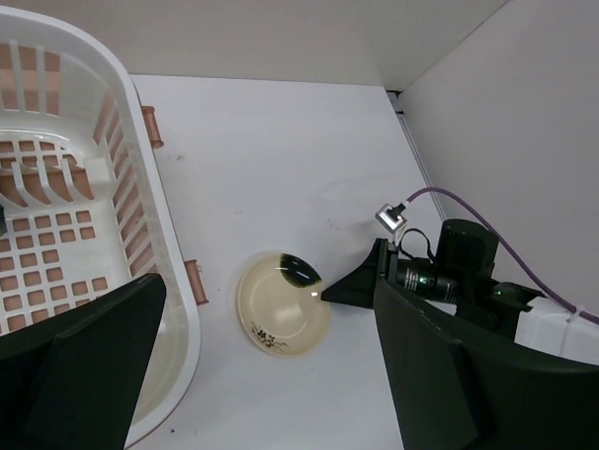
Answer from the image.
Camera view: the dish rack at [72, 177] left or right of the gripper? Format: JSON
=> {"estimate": "left"}
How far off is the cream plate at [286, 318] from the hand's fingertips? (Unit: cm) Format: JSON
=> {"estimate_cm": 43.3}
